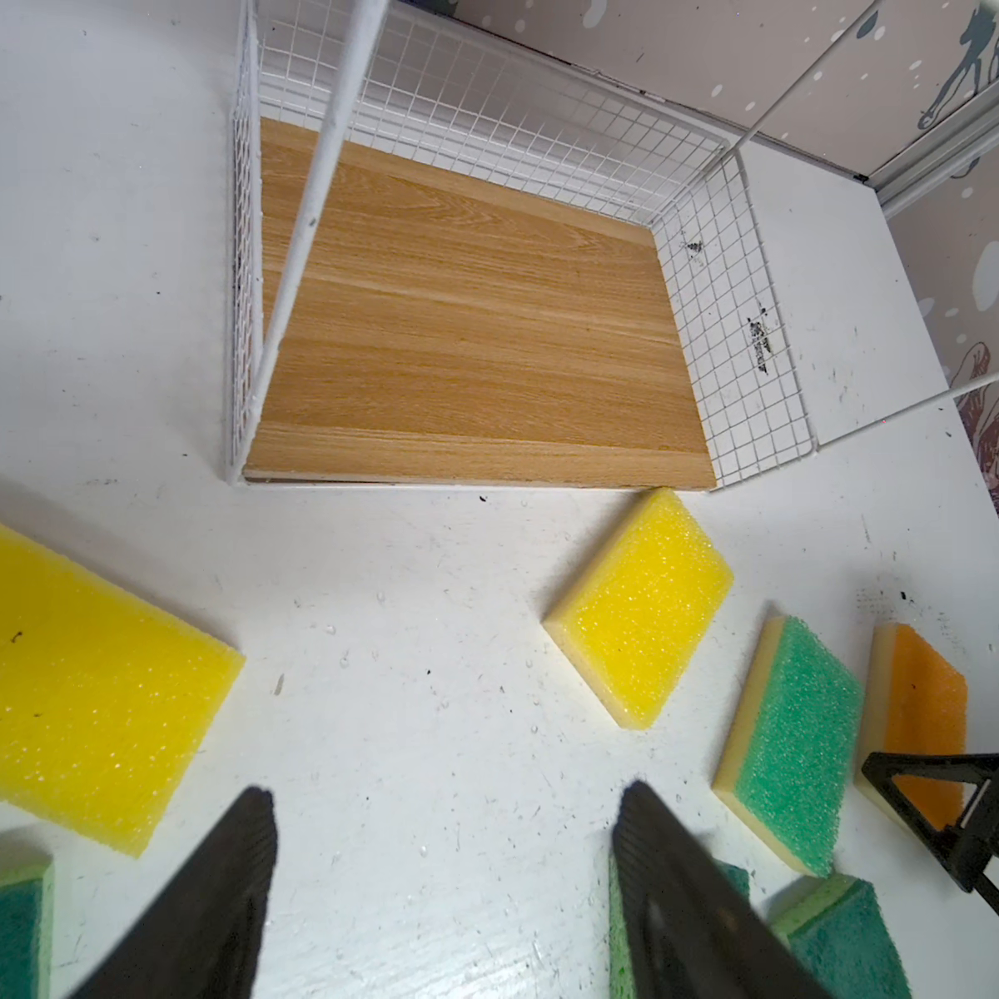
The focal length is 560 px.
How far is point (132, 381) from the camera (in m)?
0.25
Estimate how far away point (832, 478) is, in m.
0.45
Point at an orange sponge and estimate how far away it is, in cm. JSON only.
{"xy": [915, 709], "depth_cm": 37.0}
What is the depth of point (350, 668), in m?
0.25
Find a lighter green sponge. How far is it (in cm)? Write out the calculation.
Position in the image: (782, 778)
Edges: (769, 846), (809, 630)
Span in pixels = √((809 − 769)² + (846 − 630)²) = 220 px
True span ≈ 12.1 cm
Distance from the camera = focal length × true span ÷ span in pixels = 560 × 12.1 ÷ 220 = 30.8 cm
